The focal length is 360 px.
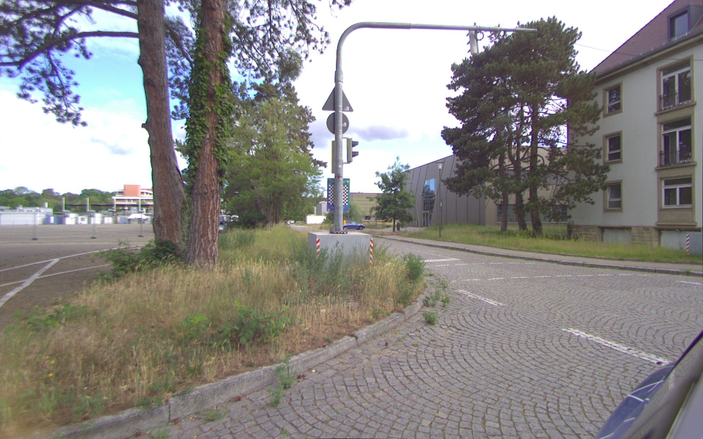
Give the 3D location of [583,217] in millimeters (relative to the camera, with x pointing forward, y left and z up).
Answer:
(29509, -19188, -178)

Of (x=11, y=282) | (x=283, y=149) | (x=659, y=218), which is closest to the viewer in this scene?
(x=11, y=282)

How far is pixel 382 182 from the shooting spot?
38.2 metres

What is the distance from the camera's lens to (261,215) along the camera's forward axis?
4039 centimetres

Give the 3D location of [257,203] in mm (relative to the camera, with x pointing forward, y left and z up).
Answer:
(42308, 10424, 1334)

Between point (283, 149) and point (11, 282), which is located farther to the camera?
point (283, 149)

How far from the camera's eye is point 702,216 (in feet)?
70.4

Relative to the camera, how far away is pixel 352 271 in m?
7.36

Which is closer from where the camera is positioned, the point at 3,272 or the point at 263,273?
the point at 263,273

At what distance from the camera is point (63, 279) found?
8.03 metres

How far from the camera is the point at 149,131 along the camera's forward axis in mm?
8290

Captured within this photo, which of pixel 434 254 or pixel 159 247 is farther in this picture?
pixel 434 254

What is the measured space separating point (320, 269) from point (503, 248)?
1371cm

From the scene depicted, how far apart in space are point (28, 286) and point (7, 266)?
3587 millimetres

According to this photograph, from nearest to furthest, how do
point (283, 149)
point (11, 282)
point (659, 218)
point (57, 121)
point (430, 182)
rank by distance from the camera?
point (11, 282) < point (57, 121) < point (659, 218) < point (283, 149) < point (430, 182)

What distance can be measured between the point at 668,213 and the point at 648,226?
4.93ft

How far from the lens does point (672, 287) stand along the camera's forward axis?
785 cm

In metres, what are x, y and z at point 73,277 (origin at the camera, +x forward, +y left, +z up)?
(8.25, 6.20, -1.35)

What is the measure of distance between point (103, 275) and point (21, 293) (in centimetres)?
124

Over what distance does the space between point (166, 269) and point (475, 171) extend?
2349cm

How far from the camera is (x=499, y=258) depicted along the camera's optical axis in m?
13.9

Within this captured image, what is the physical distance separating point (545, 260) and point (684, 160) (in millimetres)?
16029

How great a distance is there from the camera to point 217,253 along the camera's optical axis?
29.8 ft
